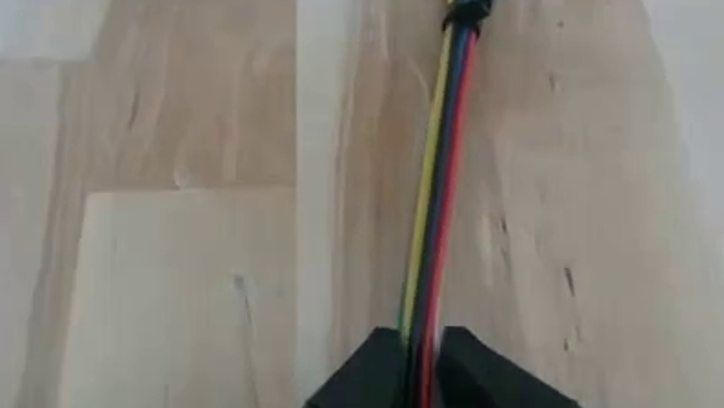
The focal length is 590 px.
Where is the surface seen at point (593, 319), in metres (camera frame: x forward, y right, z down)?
(0.089, 0.035, 0.018)

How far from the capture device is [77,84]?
10.1 cm

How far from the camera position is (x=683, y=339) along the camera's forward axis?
0.09 metres

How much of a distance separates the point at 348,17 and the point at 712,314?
0.08 metres

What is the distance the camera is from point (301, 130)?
99 mm

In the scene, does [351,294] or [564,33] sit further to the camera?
[564,33]

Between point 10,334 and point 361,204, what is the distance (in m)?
0.06

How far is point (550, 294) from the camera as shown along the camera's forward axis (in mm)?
90

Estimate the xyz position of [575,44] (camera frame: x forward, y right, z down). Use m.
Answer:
(0.109, 0.039, -0.029)

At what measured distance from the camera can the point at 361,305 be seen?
0.09 m

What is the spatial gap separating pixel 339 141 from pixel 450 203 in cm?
2.1

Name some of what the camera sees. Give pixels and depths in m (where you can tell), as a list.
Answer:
- cables (432, 192)
- tabletop (144, 285): 0.087 m

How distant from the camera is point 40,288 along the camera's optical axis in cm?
8.7

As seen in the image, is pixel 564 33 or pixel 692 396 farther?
pixel 564 33

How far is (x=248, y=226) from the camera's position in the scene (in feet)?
0.30

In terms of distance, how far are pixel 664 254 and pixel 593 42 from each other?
1.61 inches

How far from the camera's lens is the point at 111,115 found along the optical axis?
99 millimetres
